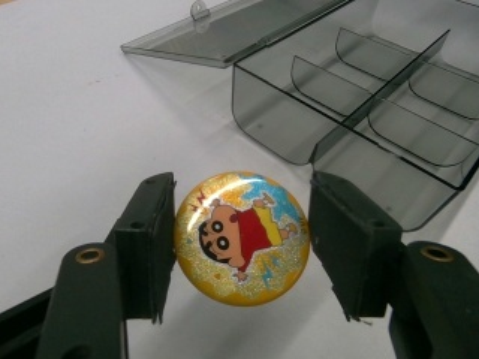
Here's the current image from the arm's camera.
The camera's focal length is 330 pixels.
**If the arm drove the camera straight at either of the lid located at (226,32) or the round badge at the same speed, which would leave less time to stop before impact?**
the round badge

**If pixel rows were numbered from the bottom of the photo upward, which of the round badge or the lid would sit on a higher-numbered row?**
the lid

